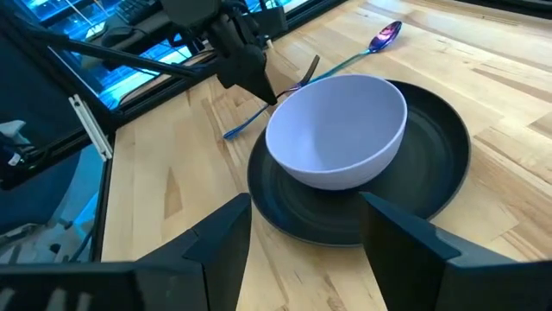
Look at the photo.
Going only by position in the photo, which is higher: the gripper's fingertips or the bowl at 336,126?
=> the bowl at 336,126
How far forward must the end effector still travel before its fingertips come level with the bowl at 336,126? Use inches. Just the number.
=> 10.4
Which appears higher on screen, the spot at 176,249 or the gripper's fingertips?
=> the gripper's fingertips
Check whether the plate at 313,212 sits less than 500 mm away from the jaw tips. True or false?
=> true
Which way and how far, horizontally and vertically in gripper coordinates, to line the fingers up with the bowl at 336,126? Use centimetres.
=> right 6.1 / down 3.7
